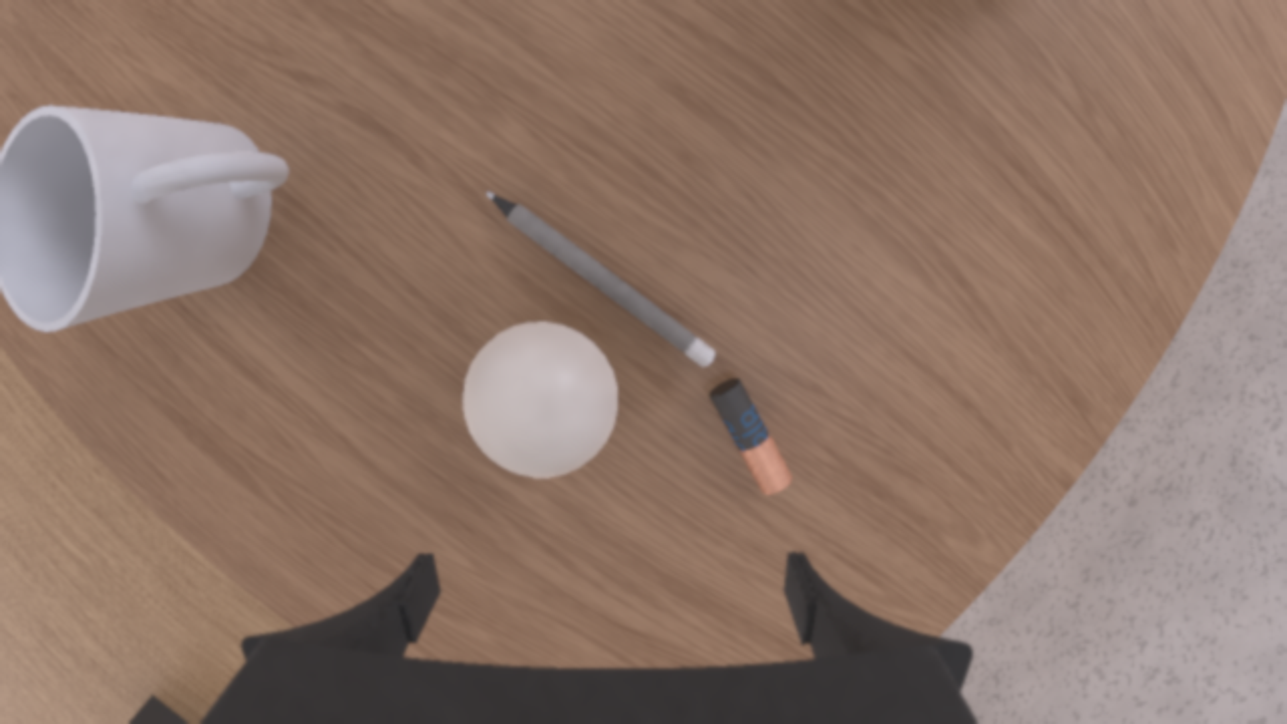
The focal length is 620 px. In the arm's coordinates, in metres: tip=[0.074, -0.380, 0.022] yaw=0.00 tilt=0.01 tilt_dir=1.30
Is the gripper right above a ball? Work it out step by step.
Ball: pixel (539, 399)
Spot straight below the gripper: (622, 418)
Error right in the image ≈ -0.024 m
Error up in the image ≈ 0.027 m
Image right, in the arm's axes = (cos(yaw), sin(yaw)) = (cos(0.00), sin(0.00)) = (1.000, 0.000)
Image up, in the arm's axes = (-sin(yaw), cos(yaw)) = (0.000, 1.000)
Move = error right · image right + error up · image up = -0.024 · (1.000, 0.000) + 0.027 · (0.000, 1.000) = (-0.024, 0.027) m
New position = tip + move = (0.074, -0.380) + (-0.024, 0.027) = (0.050, -0.353) m
Length of the move = √((-0.024)² + 0.027²) = 0.036 m
Lined up (within 0.02 m)? 0.036 ≥ 0.02, so no
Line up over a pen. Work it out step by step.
Pen: pixel (604, 280)
Spot straight below the gripper: (622, 418)
Error right in the image ≈ -0.005 m
Error up in the image ≈ 0.059 m
Image right, in the arm's axes = (cos(yaw), sin(yaw)) = (cos(0.00), sin(0.00)) = (1.000, 0.000)
Image up, in the arm's axes = (-sin(yaw), cos(yaw)) = (0.000, 1.000)
Move = error right · image right + error up · image up = -0.005 · (1.000, 0.000) + 0.059 · (0.000, 1.000) = (-0.005, 0.059) m
New position = tip + move = (0.074, -0.380) + (-0.005, 0.059) = (0.069, -0.321) m
Length of the move = √((-0.005)² + 0.059²) = 0.059 m
Lined up already (within 0.02 m)? 0.059 ≥ 0.02, so no
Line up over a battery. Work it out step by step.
Battery: pixel (751, 435)
Spot straight below the gripper: (622, 418)
Error right in the image ≈ 0.051 m
Error up in the image ≈ -0.003 m
Image right, in the arm's axes = (cos(yaw), sin(yaw)) = (cos(0.00), sin(0.00)) = (1.000, 0.000)
Image up, in the arm's axes = (-sin(yaw), cos(yaw)) = (0.000, 1.000)
Move = error right · image right + error up · image up = 0.051 · (1.000, 0.000) + (-0.003) · (0.000, 1.000) = (0.051, -0.003) m
New position = tip + move = (0.074, -0.380) + (0.051, -0.003) = (0.125, -0.383) m
Length of the move = √(0.051² + (-0.003)²) = 0.051 m
Lined up already (within 0.02 m)? 0.051 ≥ 0.02, so no
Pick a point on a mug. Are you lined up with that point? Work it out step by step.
Mug: pixel (129, 222)
Spot straight below the gripper: (622, 418)
Error right in the image ≈ -0.153 m
Error up in the image ≈ 0.096 m
Image right, in the arm's axes = (cos(yaw), sin(yaw)) = (cos(0.00), sin(0.00)) = (1.000, 0.000)
Image up, in the arm's axes = (-sin(yaw), cos(yaw)) = (0.000, 1.000)
Move = error right · image right + error up · image up = -0.153 · (1.000, 0.000) + 0.096 · (0.000, 1.000) = (-0.153, 0.096) m
New position = tip + move = (0.074, -0.380) + (-0.153, 0.096) = (-0.079, -0.284) m
Length of the move = √((-0.153)² + 0.096²) = 0.181 m
Lined up (within 0.02 m)? 0.181 ≥ 0.02, so no
